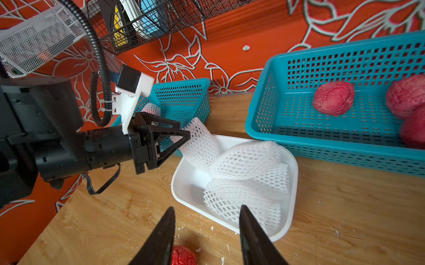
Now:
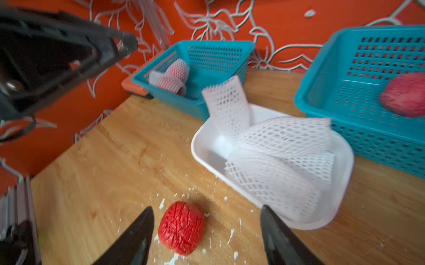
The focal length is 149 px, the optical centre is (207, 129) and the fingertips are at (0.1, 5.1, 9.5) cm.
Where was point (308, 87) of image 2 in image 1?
[254, 114]
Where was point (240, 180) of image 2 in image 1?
[217, 210]
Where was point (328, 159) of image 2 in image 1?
[283, 171]
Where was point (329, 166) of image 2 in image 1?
[284, 177]
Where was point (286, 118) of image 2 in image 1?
[242, 147]
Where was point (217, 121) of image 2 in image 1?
[190, 159]
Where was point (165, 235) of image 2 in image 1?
out of view
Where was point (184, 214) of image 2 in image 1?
[175, 258]
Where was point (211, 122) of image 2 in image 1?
[186, 160]
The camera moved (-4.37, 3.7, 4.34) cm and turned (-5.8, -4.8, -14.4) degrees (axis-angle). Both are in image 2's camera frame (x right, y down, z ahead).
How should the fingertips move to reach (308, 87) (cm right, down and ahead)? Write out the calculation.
Match in image 1: (254, 114)
Lens distortion: small
Without the rotation = (254, 114) rotated by (5.8, 4.8, 14.4) degrees = (273, 112)
Shift in x = 273 - 308 = -35 px
Pixels from centre = 273 - 207 = 66 px
Depth = (focal length * move right - pixels from centre * move ahead) / shift = (149 * (-4.37) - 66 * 4.34) / (-35) = (-651.13 - 286.44) / (-35) = -937.57 / (-35) = 26.8 cm
Right of the camera: about 18.1 cm
Down from the camera: about -7.0 cm
From the fingertips = (right, down, depth) - fingertips = (18.1, -7.0, 26.8) - (0.1, 5.1, 9.5) = (18.0, -12.1, 17.3) cm
Would the fingertips close on that exact spot? no
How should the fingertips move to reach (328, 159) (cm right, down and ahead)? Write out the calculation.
Match in image 1: (283, 171)
Lens distortion: small
Without the rotation = (283, 171) rotated by (5.8, 4.8, 14.4) degrees = (285, 176)
Shift in x = 285 - 328 = -43 px
Pixels from centre = 285 - 207 = 78 px
Depth = (focal length * move right - pixels from centre * move ahead) / shift = (149 * (-4.37) - 78 * 4.34) / (-43) = (-651.13 - 338.52) / (-43) = -989.65 / (-43) = 23.0 cm
Right of the camera: about 18.7 cm
Down from the camera: about 4.4 cm
From the fingertips = (right, down, depth) - fingertips = (18.7, 4.4, 23.0) - (0.1, 5.1, 9.5) = (18.6, -0.7, 13.5) cm
Would the fingertips close on that exact spot? no
